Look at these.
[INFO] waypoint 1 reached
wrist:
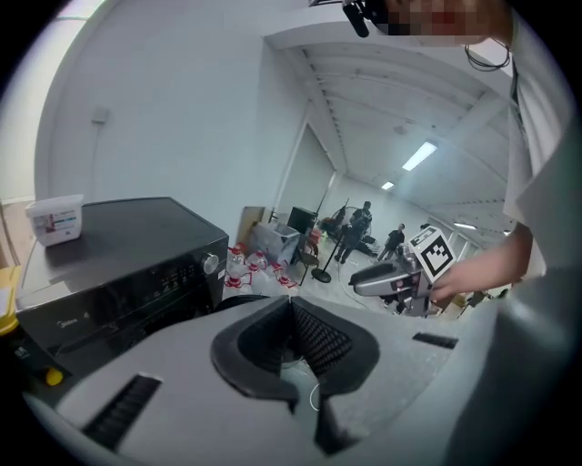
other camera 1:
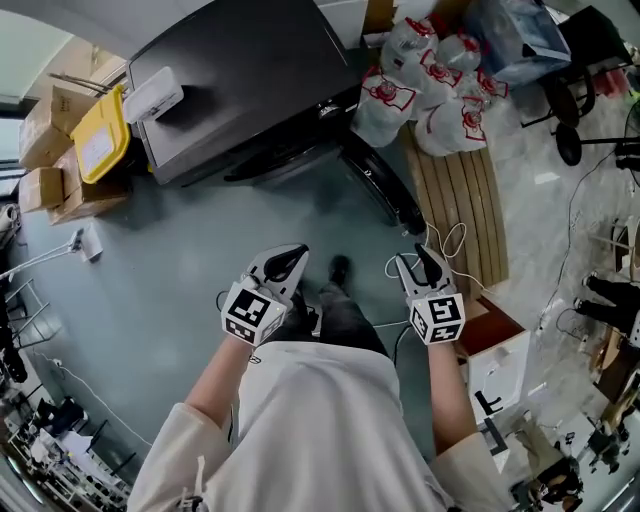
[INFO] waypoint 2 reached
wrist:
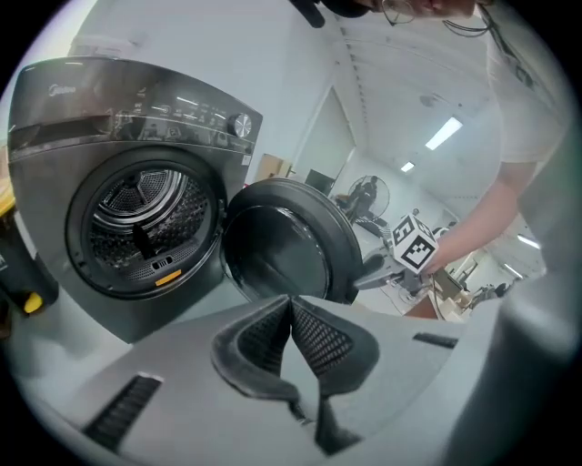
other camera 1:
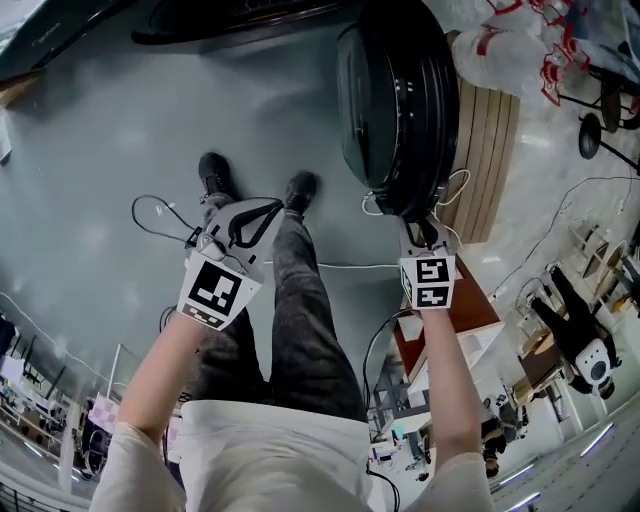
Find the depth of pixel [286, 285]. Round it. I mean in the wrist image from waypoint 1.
About 3 ft

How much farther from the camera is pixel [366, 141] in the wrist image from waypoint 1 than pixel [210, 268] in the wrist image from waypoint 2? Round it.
7 ft

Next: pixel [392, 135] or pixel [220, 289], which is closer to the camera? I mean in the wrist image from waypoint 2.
Pixel [220, 289]

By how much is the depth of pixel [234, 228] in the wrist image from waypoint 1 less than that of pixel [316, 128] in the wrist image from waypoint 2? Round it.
2 ft

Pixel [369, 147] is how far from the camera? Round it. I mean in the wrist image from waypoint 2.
About 16 ft

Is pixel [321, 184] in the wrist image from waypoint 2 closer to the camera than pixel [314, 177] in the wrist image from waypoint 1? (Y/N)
Y

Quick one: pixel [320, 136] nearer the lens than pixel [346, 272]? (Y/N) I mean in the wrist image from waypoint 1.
Y

